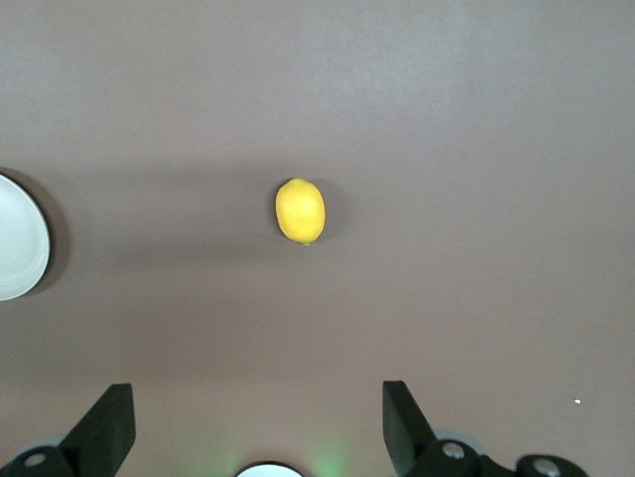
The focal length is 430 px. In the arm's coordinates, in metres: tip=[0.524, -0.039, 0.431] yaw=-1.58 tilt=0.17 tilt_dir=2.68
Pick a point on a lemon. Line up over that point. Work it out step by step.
Lemon: at (300, 208)
Where the gripper would land: (297, 200)
Offset right in the picture: about 0.004 m
Offset up in the picture: about -0.010 m
Picture right, in the arm's axes = (cos(yaw), sin(yaw)) = (cos(-1.58), sin(-1.58)) = (-0.009, -1.000)
Picture up, in the arm's axes = (-sin(yaw), cos(yaw)) = (1.000, -0.009)
Move = offset right * picture right + offset up * picture up = 0.004 * (-0.009, -1.000) + (-0.010) * (1.000, -0.009) = (-0.010, -0.004) m
New position = tip + move = (0.524, -0.039) + (-0.010, -0.004) = (0.514, -0.043) m
Distance to move = sqrt((-0.010)^2 + (-0.004)^2) = 0.011 m
Lined up before the move (within 0.02 m)? 0.011 < 0.02, so yes
